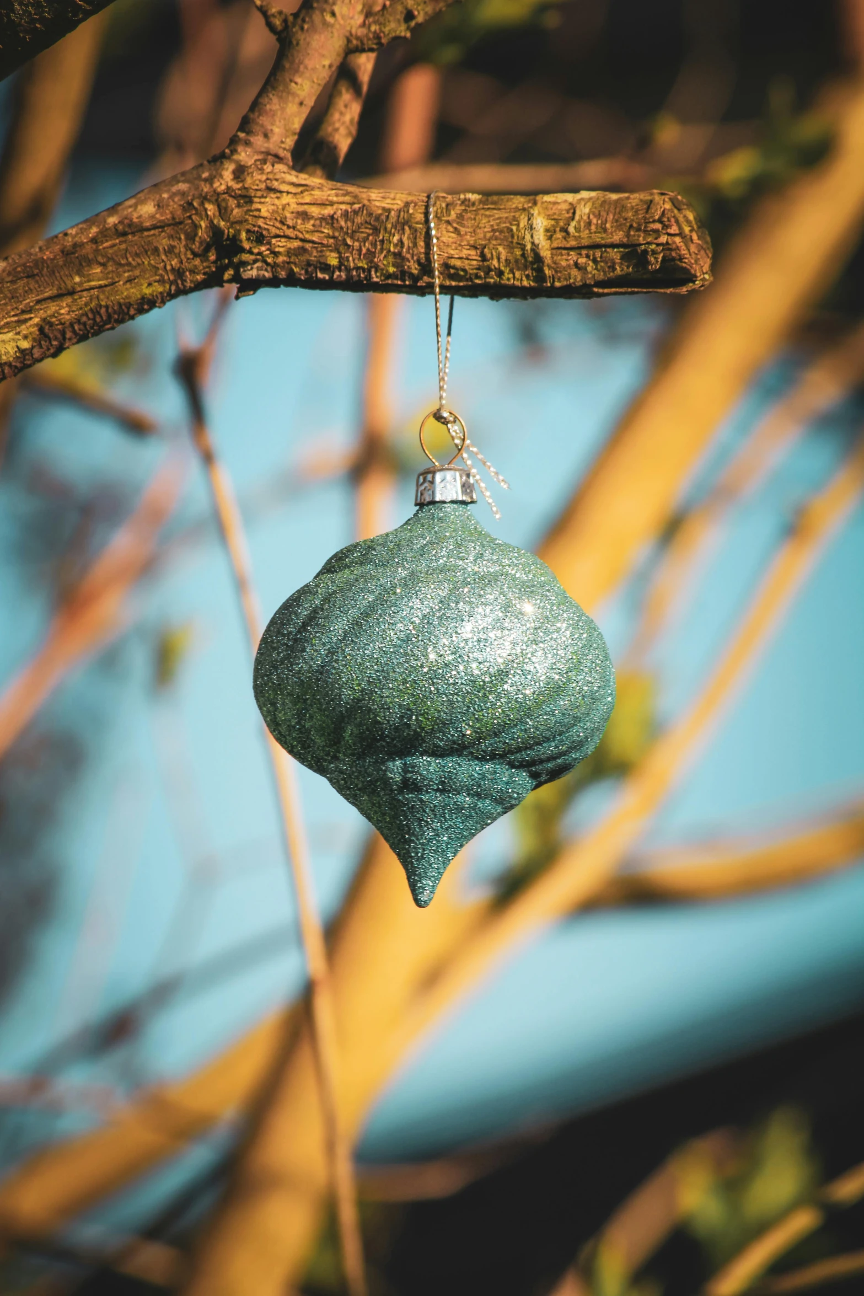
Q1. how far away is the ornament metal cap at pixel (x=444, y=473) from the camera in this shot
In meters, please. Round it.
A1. around 0.32 meters

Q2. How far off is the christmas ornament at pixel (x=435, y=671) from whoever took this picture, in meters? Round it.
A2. around 0.28 meters

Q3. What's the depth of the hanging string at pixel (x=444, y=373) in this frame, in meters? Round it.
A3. around 0.32 meters

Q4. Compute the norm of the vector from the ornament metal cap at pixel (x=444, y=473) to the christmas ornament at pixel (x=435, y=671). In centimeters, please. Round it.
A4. around 5 centimeters

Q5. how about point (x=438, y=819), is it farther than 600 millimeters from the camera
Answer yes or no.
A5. no

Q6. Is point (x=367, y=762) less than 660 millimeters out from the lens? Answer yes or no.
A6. yes

